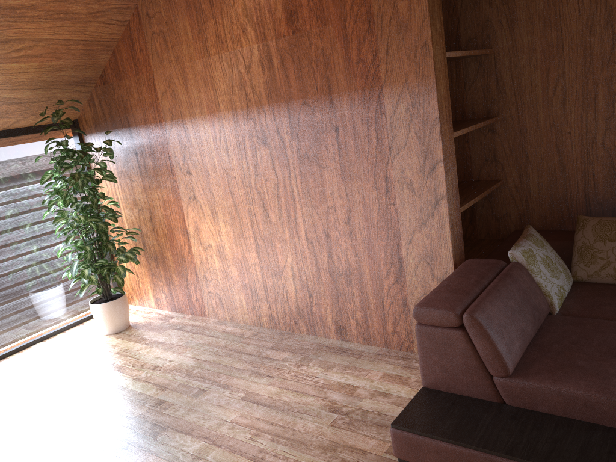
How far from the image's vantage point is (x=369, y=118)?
2.68m

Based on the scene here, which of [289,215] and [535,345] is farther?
[289,215]

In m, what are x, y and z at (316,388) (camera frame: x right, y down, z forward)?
(0.00, 0.79, 2.73)

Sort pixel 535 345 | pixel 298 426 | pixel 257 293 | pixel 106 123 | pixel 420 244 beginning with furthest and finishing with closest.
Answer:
pixel 106 123 > pixel 257 293 > pixel 420 244 > pixel 298 426 > pixel 535 345

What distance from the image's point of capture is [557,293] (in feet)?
8.15

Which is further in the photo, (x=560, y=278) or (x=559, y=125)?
(x=559, y=125)

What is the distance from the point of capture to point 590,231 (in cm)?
273

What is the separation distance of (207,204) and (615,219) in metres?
2.40

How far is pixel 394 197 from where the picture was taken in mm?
2718

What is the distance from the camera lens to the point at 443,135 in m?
2.50

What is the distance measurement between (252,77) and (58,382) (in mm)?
2188

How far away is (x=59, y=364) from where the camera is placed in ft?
11.6

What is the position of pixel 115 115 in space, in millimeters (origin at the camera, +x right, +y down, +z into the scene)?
(-1461, -864, 3879)

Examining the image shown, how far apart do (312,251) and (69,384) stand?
5.50 ft

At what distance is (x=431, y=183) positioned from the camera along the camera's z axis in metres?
2.58

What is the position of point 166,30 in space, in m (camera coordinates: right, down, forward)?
(-0.94, -1.27, 3.33)

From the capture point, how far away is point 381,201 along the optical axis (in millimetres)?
2776

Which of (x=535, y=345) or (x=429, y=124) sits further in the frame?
(x=429, y=124)

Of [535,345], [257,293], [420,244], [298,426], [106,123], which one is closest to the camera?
[535,345]

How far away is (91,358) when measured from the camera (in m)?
3.55

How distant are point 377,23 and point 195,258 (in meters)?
2.10

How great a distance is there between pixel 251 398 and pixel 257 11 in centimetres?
205

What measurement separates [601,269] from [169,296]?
2.97m
